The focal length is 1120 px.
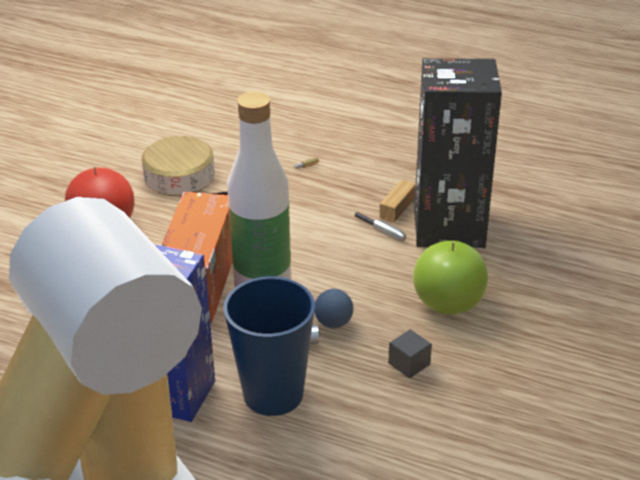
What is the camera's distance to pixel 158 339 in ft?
2.100

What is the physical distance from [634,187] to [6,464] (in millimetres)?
898

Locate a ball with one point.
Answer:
(333, 308)

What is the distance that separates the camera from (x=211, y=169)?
132.8 cm

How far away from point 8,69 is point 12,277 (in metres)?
0.972

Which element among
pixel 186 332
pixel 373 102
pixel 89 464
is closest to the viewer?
pixel 186 332

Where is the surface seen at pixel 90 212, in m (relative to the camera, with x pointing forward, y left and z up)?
(0.655, 0.134, 0.016)

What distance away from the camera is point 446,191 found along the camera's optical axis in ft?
3.907

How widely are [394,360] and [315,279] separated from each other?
15.6 centimetres

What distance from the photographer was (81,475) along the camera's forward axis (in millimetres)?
753

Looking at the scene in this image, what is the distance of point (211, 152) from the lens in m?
1.333

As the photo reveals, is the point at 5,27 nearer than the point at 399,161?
No

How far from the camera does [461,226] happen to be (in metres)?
1.218

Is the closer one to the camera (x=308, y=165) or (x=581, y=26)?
(x=308, y=165)

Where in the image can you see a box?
[456,150]

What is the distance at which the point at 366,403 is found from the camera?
3.449 feet

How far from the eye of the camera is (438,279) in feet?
3.635

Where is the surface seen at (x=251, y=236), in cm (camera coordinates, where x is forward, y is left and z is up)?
(110.2, 6.7, 0.3)

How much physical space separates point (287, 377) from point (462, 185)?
311 mm
